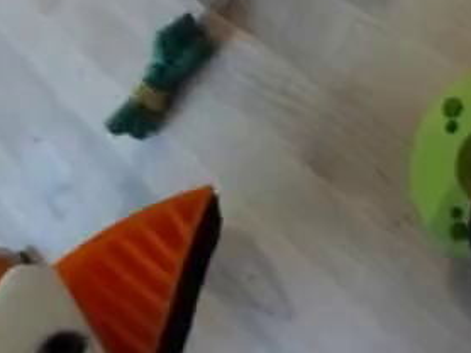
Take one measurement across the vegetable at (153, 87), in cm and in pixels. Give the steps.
Actual size: about 10.0 cm
Opposite edges: (119, 134), (201, 22)
Size in the image = sqrt((201 - 119)^2 + (134 - 22)^2) = 139 px
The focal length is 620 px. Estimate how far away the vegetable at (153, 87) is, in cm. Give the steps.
Depth = focal length * actual size / size in the image = 620 * 10.0 / 139 = 44.6 cm
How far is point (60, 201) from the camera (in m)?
0.556
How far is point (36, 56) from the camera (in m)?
0.595
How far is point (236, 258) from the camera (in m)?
0.410
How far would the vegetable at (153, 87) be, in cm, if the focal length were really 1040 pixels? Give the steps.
Depth = focal length * actual size / size in the image = 1040 * 10.0 / 139 = 74.8 cm
